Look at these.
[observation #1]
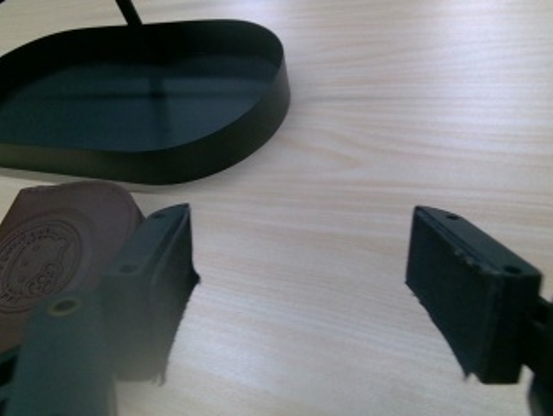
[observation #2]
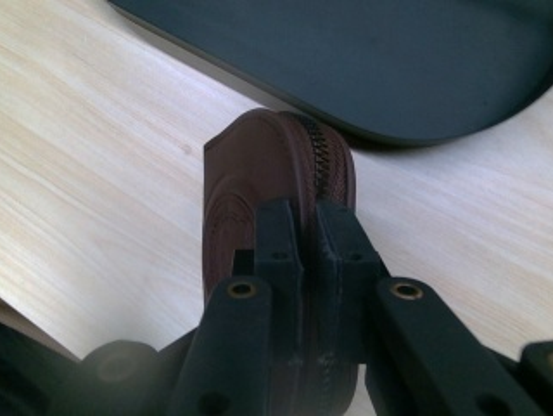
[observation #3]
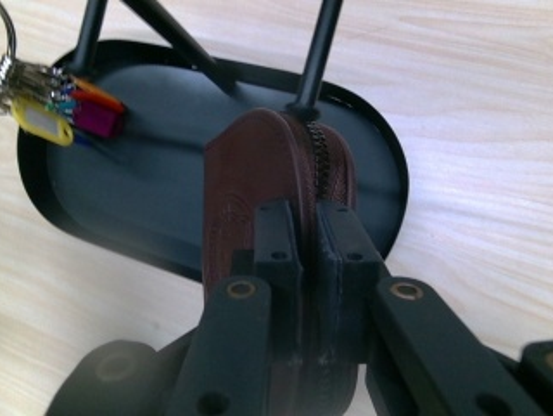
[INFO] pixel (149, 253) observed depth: 0.293 m
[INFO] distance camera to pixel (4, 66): 0.210 m
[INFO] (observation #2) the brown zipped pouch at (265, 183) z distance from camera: 0.147 m
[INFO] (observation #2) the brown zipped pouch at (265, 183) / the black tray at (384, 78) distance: 0.101 m
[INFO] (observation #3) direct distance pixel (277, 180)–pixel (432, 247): 0.164 m
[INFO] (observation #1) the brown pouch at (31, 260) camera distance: 0.177 m
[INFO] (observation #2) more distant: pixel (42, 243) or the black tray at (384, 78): pixel (42, 243)
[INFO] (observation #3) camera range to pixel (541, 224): 0.243 m
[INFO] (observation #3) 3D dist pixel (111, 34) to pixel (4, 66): 0.125 m
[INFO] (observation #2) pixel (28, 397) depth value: 0.283 m
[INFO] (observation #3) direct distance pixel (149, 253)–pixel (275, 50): 0.184 m
